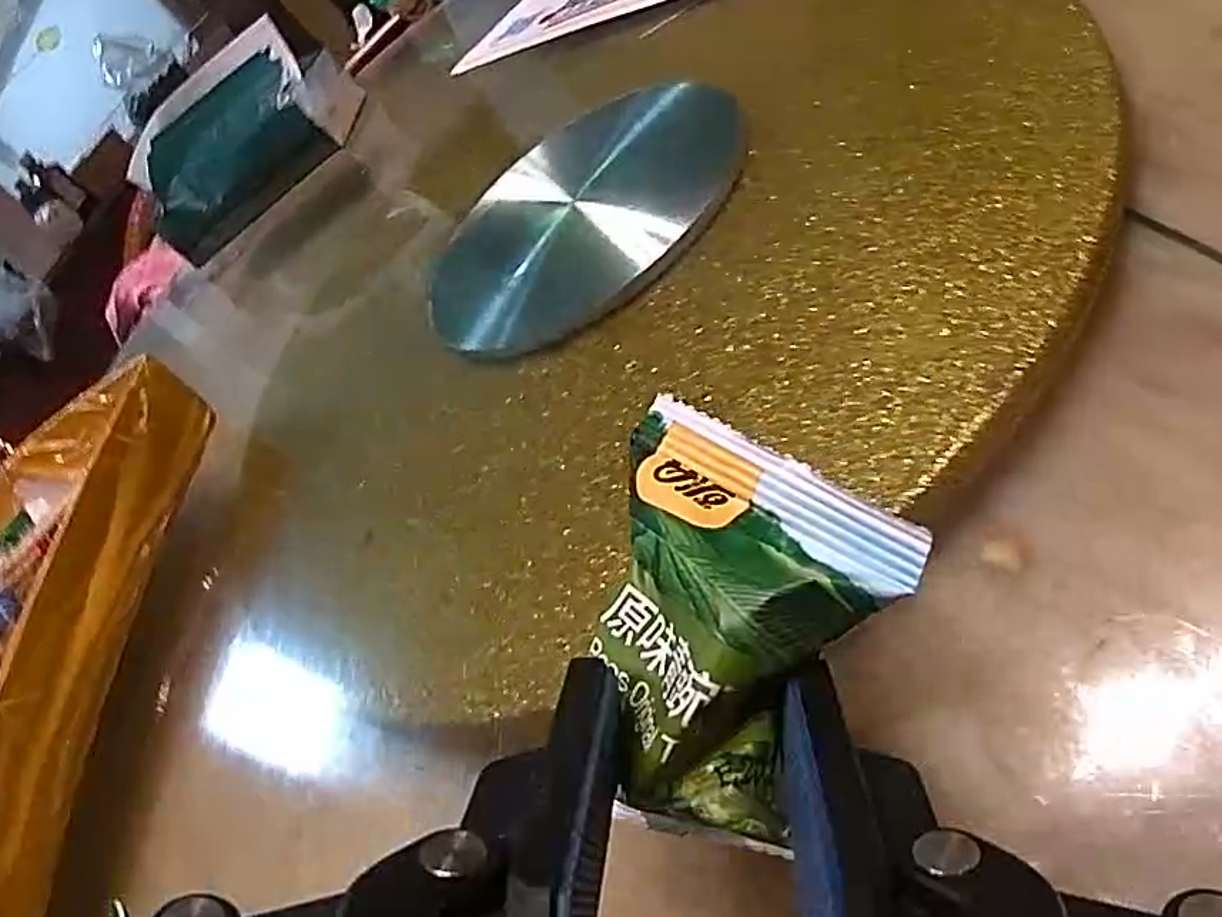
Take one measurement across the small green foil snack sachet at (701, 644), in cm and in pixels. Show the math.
Real size ~ 4.8 cm
Edges: (626, 785), (798, 464)
Apparent size = sqrt((798 - 626)**2 + (785 - 464)**2) = 364 px
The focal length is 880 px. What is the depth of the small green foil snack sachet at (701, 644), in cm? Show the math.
Depth = focal length * real size / apparent size = 880 * 4.8 / 364 = 11.6 cm
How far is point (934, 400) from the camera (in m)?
0.16
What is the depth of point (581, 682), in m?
0.11
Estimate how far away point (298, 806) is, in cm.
21.4
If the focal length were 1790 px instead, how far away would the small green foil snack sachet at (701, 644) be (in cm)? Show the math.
Depth = focal length * real size / apparent size = 1790 * 4.8 / 364 = 23.6 cm
